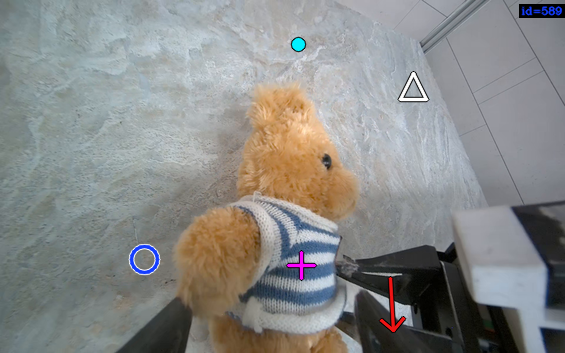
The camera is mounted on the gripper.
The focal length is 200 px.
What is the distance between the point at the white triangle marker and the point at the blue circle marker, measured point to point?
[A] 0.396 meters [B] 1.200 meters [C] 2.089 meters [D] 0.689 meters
D

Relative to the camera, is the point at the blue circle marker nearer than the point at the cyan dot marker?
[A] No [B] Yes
B

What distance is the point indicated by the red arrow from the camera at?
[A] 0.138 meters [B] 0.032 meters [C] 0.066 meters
C

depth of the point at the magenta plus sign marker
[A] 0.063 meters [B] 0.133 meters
B

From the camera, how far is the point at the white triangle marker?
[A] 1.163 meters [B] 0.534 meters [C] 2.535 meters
B

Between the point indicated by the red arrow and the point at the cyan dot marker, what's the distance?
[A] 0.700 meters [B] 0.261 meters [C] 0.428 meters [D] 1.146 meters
C

